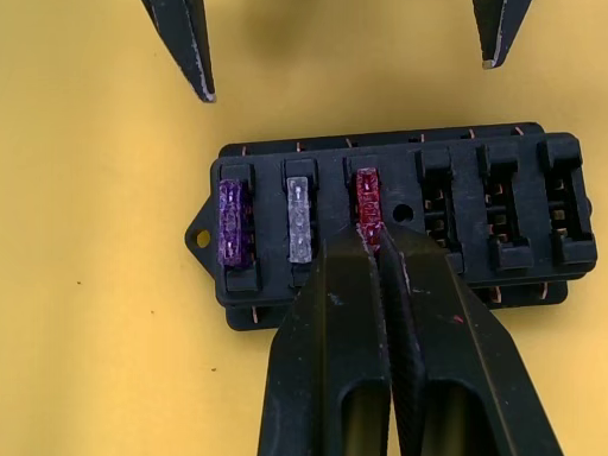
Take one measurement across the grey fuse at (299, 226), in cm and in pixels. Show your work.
True size ≈ 2.0 cm
Opposite edges: (298, 177), (300, 262)
Apparent size = √((300 - 298)² + (262 - 177)²) = 85 px
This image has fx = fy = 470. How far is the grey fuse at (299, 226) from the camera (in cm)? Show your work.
Depth = focal length · true size / apparent size = 470 · 2.0 / 85 = 11.1 cm
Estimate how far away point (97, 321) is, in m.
0.13
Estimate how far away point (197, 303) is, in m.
0.13
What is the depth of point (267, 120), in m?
0.14
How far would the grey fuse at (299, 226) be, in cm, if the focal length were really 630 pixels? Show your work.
Depth = focal length · true size / apparent size = 630 · 2.0 / 85 = 14.8 cm
